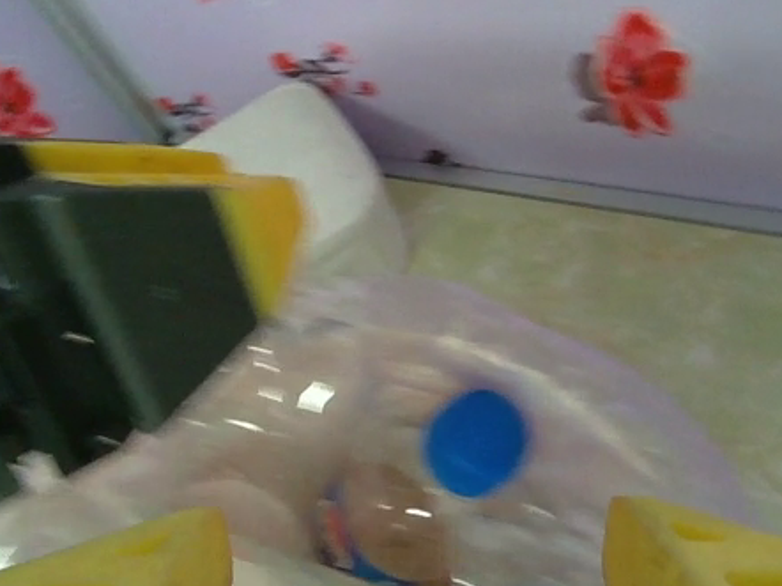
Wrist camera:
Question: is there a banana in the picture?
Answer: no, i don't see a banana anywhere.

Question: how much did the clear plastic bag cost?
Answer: i can't tell what the bag cost from a photo.

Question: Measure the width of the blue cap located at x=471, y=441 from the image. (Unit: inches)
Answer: 1.3in

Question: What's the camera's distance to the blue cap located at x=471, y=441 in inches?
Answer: 8.1in

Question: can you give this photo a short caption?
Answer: a blurry close-up of a clear plastic bag with things inside, in front of a wall with red flowers on it.

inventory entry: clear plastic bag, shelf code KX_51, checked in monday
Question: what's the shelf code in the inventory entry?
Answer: the shelf code is KX_51.

